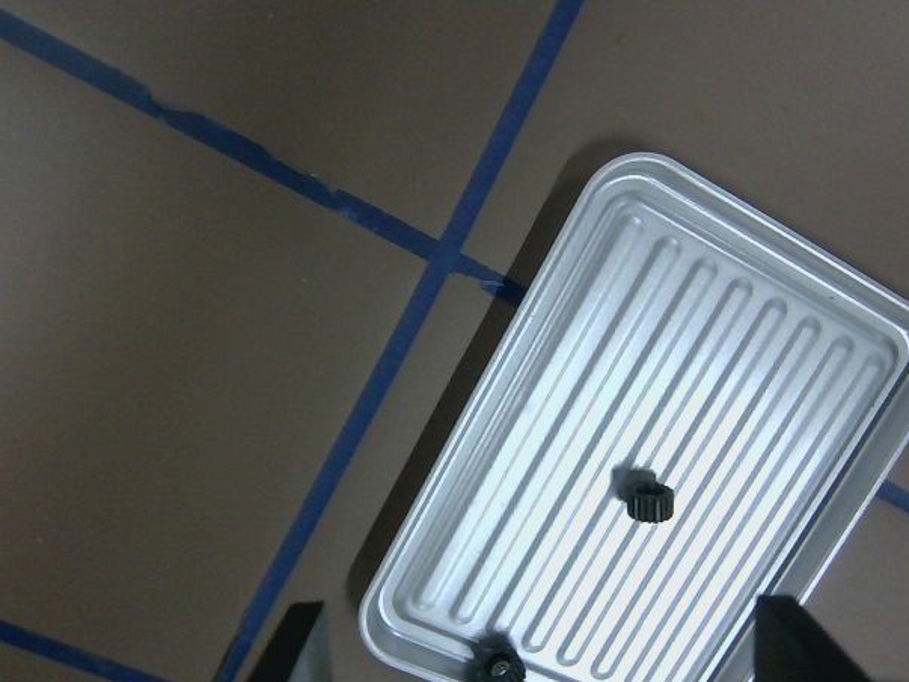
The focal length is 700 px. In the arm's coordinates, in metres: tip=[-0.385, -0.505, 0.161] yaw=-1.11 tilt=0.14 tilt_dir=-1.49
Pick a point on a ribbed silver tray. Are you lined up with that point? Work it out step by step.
Ribbed silver tray: pixel (688, 343)
Where the gripper would land: (465, 433)
Gap right in the picture ≈ 0.105 m
Gap up in the picture ≈ 0.037 m
Picture right, in the arm's axes = (cos(yaw), sin(yaw)) = (cos(-1.11), sin(-1.11)) = (0.445, -0.896)
Picture up, in the arm's axes = (-sin(yaw), cos(yaw)) = (0.896, 0.445)
Move = gap right × picture right + gap up × picture up = 0.105 × (0.445, -0.896) + 0.037 × (0.896, 0.445) = (0.080, -0.078) m
New position = tip + move = (-0.385, -0.505) + (0.080, -0.078) = (-0.305, -0.583) m
Length of the move = √(0.080² + (-0.078)²) = 0.112 m
Lined up (within 0.02 m)? 0.112 ≥ 0.02, so no
